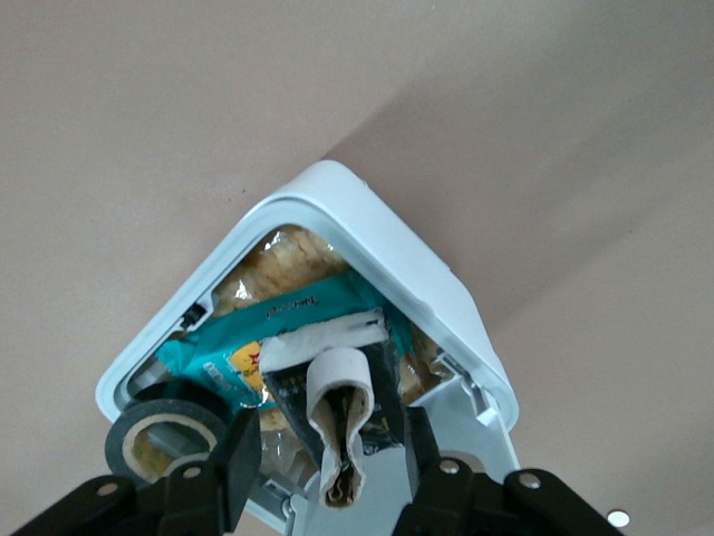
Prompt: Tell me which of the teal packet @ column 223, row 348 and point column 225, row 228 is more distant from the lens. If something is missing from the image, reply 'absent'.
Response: Point column 225, row 228.

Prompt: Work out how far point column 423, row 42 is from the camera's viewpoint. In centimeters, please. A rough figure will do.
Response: 24 centimetres.

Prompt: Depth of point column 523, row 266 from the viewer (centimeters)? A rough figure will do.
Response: 29 centimetres.

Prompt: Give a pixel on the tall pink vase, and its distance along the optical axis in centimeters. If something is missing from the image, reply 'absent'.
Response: absent

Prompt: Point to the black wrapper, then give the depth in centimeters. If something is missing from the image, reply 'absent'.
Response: column 385, row 377, 18 centimetres

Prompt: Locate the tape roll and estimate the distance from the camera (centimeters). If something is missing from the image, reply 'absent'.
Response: column 157, row 432, 21 centimetres

